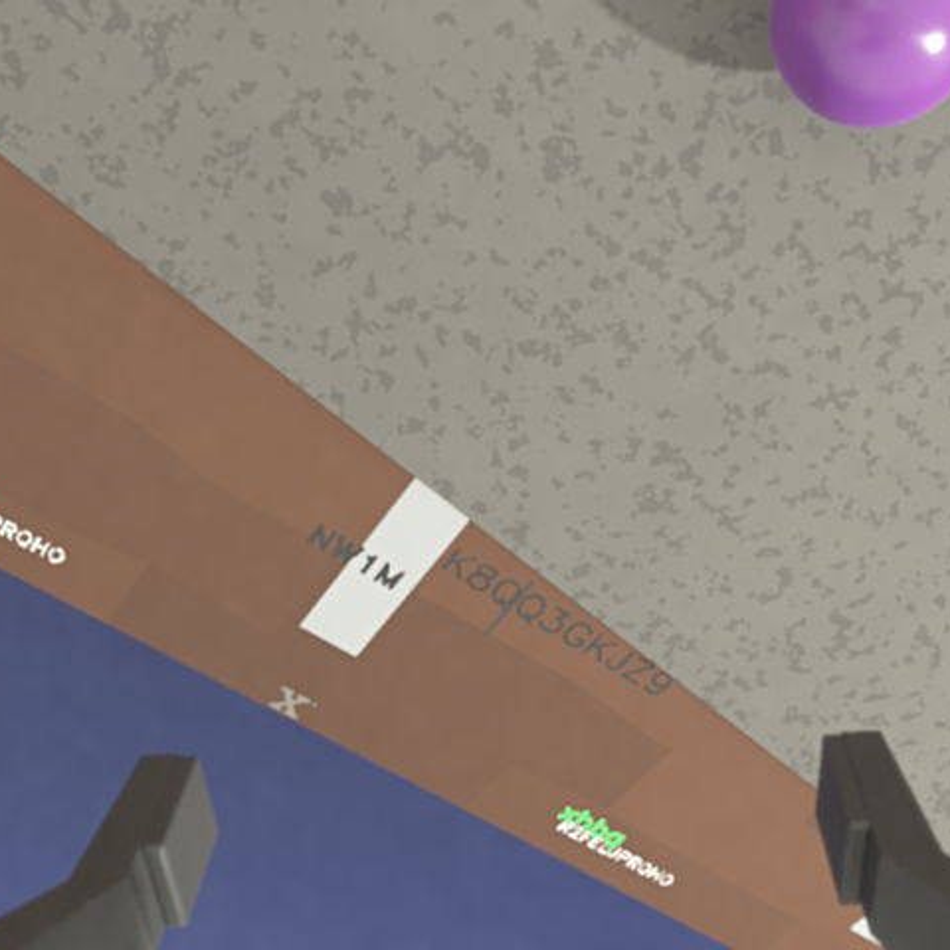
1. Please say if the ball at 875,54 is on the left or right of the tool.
right
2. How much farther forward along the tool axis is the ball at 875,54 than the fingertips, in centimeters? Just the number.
11.5
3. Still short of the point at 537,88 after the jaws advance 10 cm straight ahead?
Yep
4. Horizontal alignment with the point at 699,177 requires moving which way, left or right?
right
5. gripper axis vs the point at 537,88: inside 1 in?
Nope
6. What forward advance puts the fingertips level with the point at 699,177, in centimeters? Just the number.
15.7
